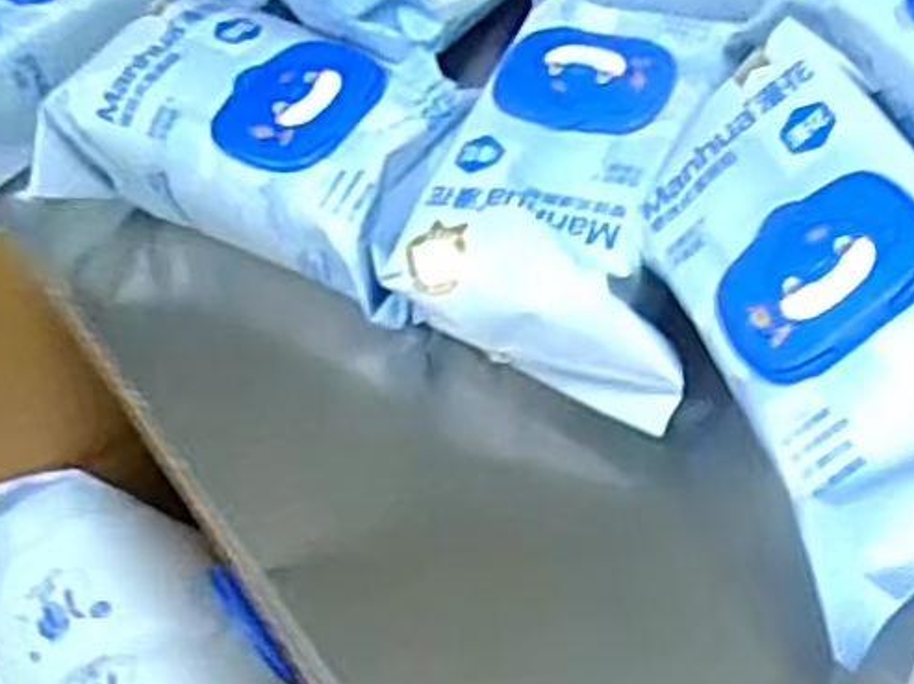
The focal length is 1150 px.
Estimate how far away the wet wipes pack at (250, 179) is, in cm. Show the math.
Edges: (21, 193), (409, 304)
Physical size ≈ 19.2 cm
Size in the image = √((409 - 21)² + (304 - 193)²) = 404 px
Depth = focal length × physical size / size in the image = 1150 × 19.2 / 404 = 54.7 cm
